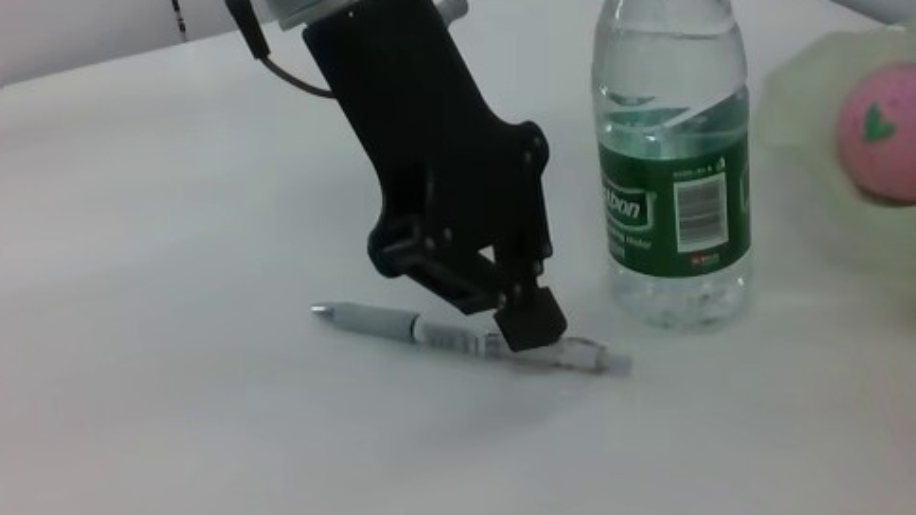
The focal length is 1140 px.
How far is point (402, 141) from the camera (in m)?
0.385
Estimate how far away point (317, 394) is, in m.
0.468
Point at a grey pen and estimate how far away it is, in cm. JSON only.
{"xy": [574, 355], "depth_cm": 45.9}
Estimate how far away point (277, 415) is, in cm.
46.0
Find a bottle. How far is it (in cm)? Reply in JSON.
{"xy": [670, 95], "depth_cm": 42.0}
